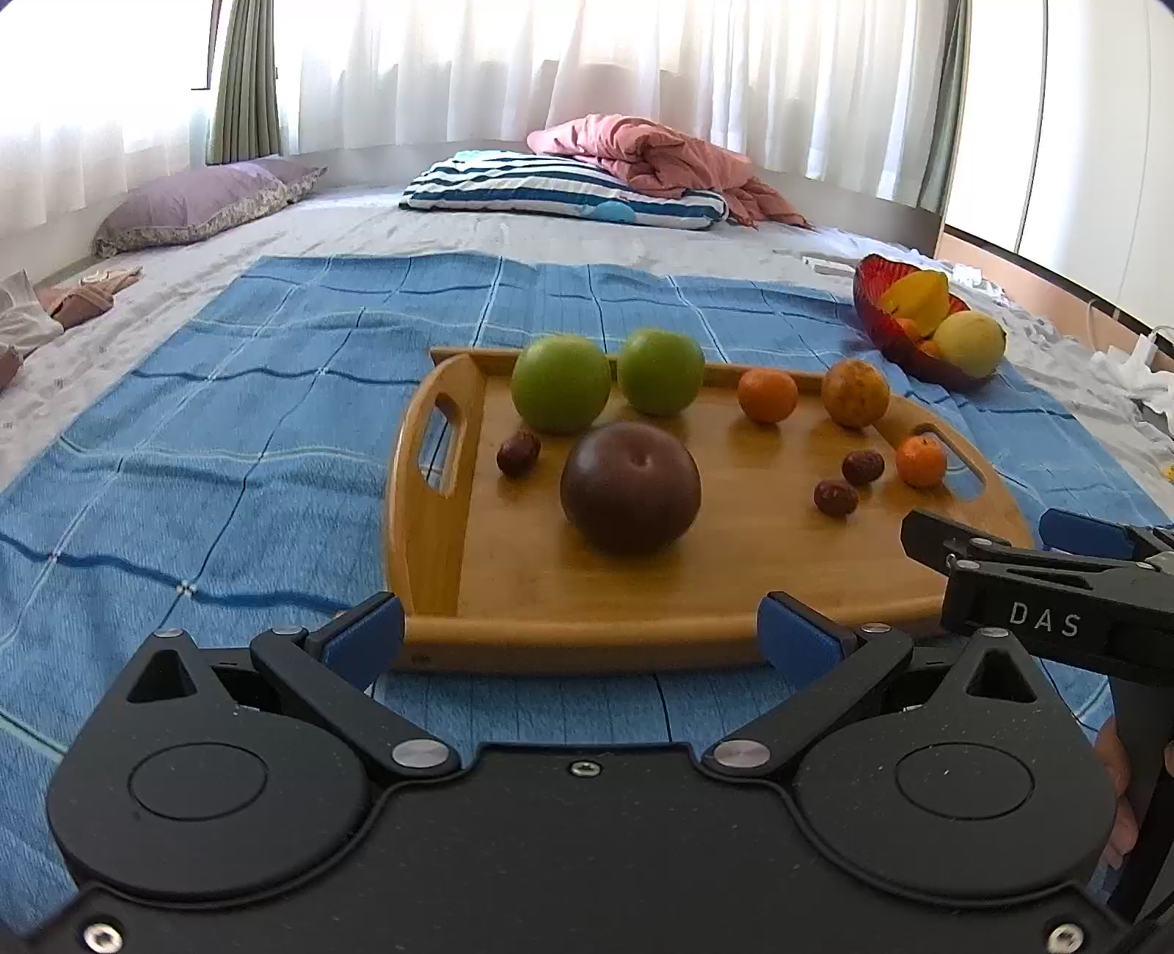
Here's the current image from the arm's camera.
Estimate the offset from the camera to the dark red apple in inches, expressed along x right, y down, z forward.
(0.7, 0.4, 9.1)
